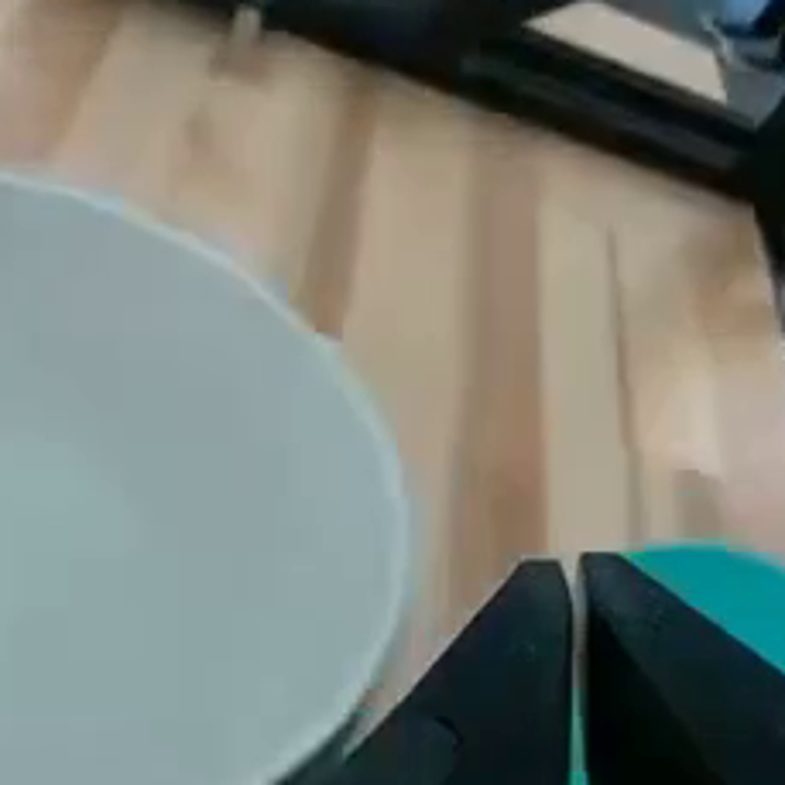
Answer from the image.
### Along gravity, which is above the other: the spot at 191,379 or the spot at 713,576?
The spot at 191,379.

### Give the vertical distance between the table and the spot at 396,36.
18 mm.

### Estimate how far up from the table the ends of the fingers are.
223 mm.

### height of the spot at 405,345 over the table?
0 mm.

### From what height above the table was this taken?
305 mm.

